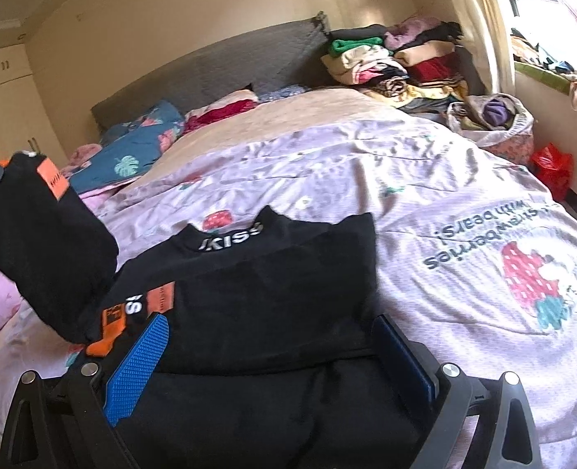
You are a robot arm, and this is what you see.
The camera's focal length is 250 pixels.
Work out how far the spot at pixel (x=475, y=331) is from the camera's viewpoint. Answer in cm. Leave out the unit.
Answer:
15.7
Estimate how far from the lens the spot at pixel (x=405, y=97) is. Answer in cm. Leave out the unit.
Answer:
122.3
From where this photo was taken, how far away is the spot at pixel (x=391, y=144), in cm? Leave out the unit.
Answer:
49.6
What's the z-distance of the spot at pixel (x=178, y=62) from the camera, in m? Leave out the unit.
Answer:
1.567
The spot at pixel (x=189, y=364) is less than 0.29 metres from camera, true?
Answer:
yes
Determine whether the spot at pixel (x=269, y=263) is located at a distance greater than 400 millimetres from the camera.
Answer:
no
